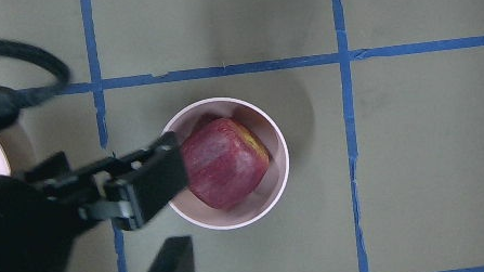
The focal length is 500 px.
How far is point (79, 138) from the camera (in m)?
0.498
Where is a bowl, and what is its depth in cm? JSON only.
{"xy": [201, 112], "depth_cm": 48.5}
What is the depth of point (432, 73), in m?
0.504
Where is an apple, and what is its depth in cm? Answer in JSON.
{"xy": [225, 157], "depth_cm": 46.1}
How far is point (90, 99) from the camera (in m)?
0.495
